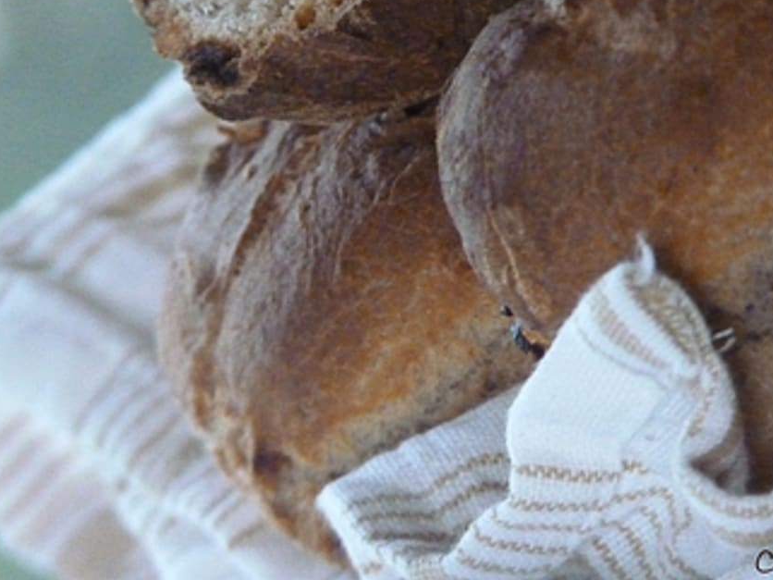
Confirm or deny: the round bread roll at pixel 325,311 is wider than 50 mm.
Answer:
Yep
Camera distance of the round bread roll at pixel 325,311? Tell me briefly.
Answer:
About 393 mm from the camera.
